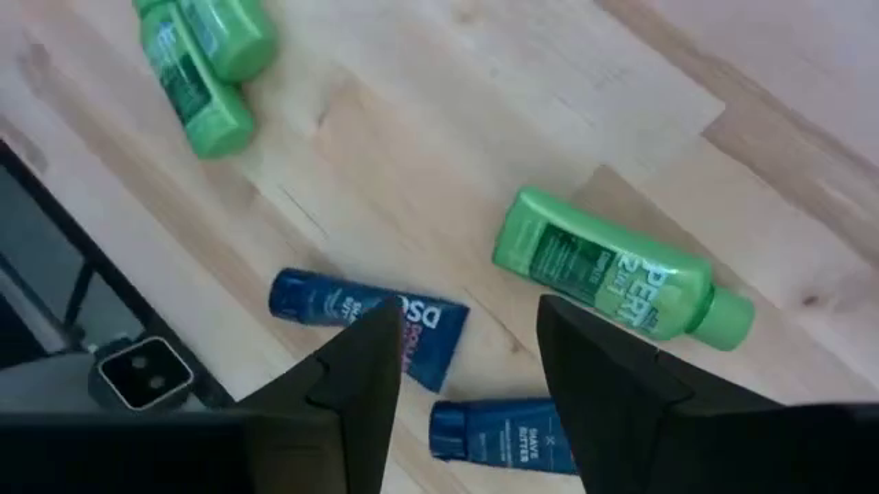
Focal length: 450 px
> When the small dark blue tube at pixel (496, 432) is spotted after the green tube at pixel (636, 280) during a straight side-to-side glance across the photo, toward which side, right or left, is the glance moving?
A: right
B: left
B
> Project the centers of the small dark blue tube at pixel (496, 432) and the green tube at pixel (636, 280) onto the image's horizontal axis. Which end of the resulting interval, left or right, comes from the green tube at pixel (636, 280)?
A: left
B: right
B
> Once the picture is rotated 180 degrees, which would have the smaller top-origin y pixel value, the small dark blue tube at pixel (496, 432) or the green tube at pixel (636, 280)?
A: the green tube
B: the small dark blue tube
B
